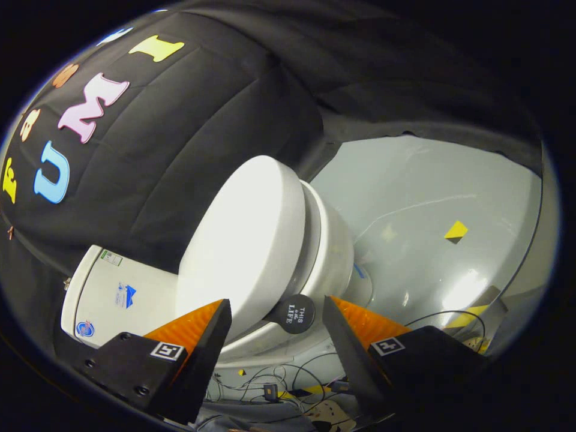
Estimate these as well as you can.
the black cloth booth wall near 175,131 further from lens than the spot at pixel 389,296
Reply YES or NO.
YES.

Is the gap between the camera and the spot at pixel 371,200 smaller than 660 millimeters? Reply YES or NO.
YES.

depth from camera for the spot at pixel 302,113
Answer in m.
The camera is 0.734 meters from the spot at pixel 302,113.

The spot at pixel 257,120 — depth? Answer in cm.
Estimated at 66.9 centimeters.

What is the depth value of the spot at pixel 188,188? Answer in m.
Around 0.677 meters.

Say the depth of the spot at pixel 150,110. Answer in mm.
I'd say 478 millimeters.

